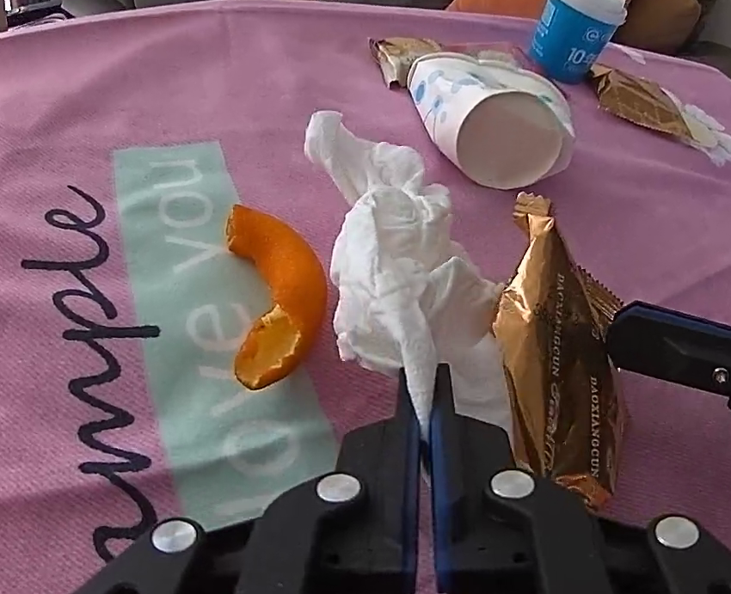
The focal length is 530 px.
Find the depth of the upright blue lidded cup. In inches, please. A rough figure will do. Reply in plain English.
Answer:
Its depth is about 11in.
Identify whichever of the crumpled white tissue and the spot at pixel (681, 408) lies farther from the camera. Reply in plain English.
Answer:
The spot at pixel (681, 408) is further.
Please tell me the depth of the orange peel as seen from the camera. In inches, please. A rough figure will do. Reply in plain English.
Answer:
Somewhere near 6in.
